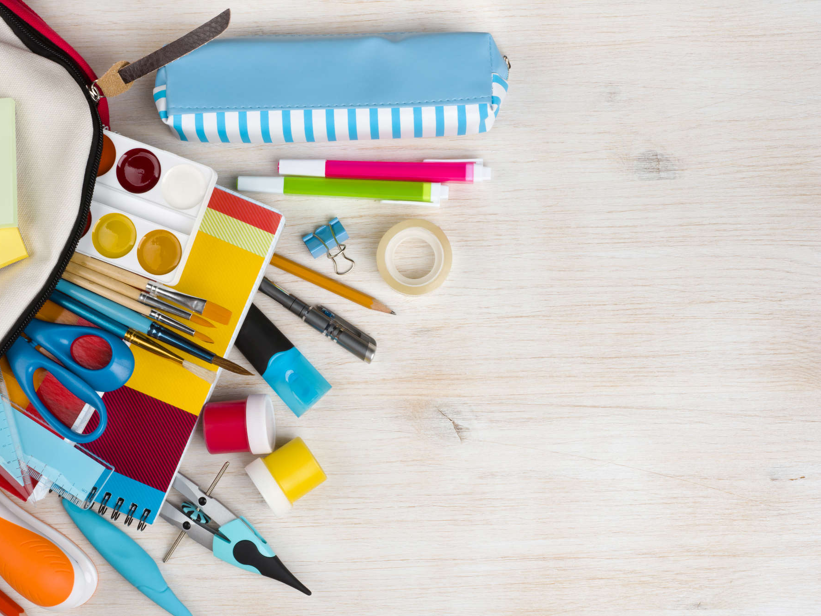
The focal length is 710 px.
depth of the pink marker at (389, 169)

The depth is 428 mm.

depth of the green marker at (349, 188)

The depth is 426 mm.

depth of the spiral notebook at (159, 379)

The depth is 414 mm.

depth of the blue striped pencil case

The depth is 406 mm.

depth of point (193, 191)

The depth is 397 mm.

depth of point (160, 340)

The depth is 396 mm.

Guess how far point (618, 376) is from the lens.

It's roughly 434 mm from the lens.

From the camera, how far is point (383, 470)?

Roughly 437 mm from the viewpoint.

